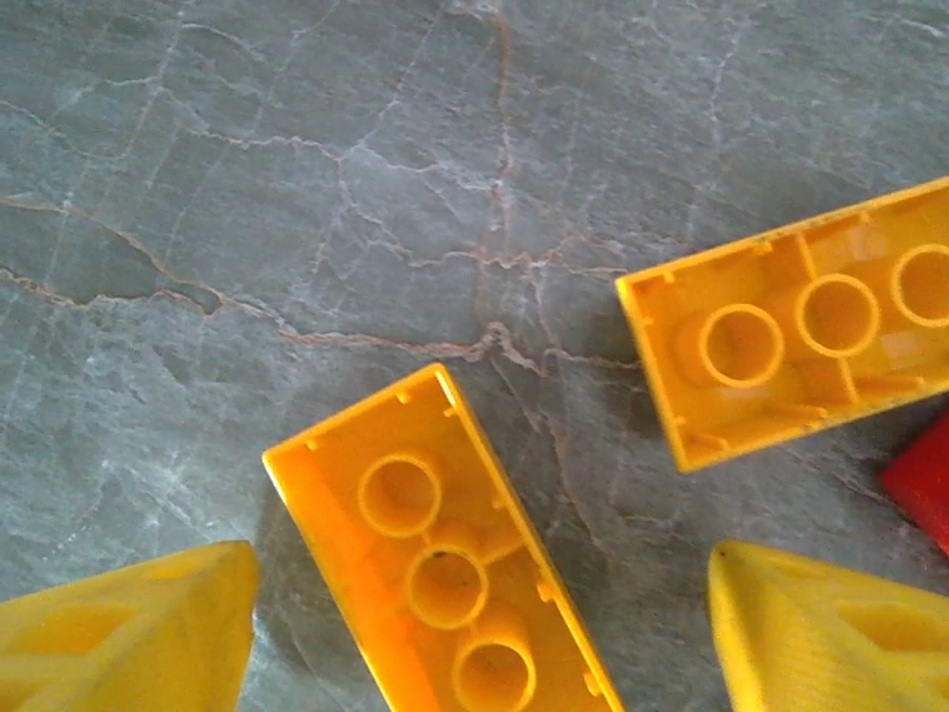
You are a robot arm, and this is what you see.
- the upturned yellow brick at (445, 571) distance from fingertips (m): 0.008
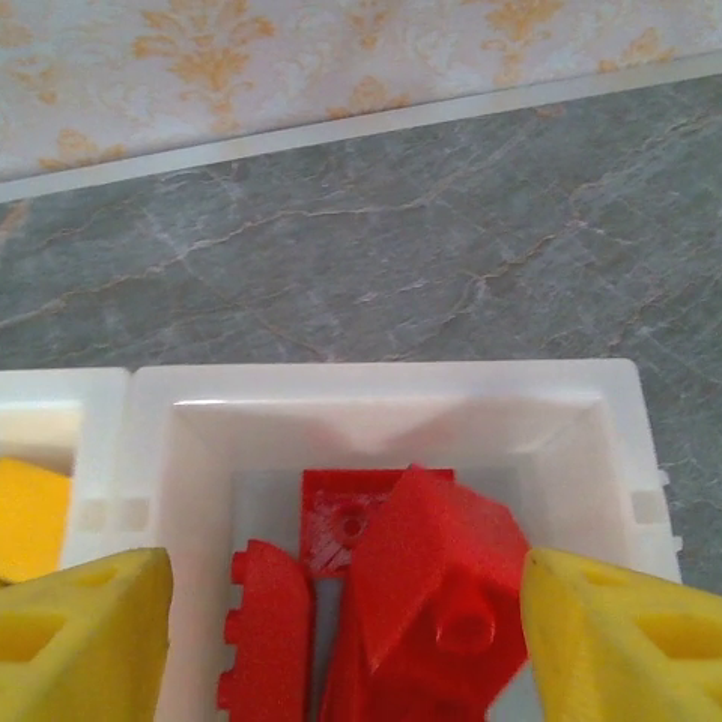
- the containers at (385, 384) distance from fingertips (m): 0.054
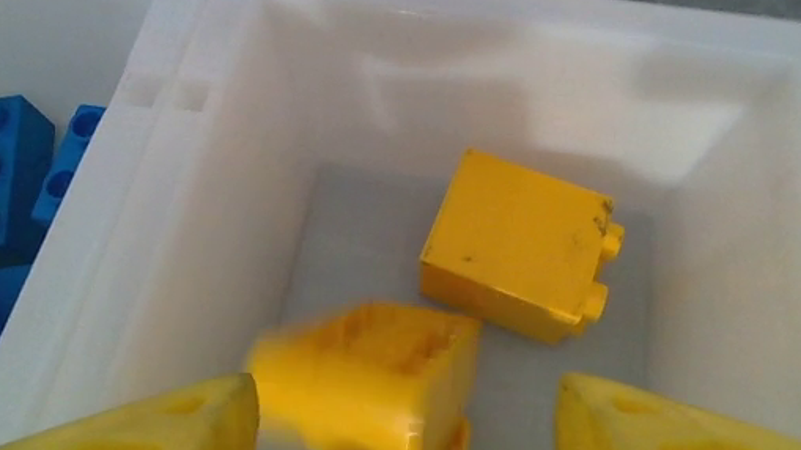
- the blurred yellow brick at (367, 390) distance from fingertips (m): 0.012
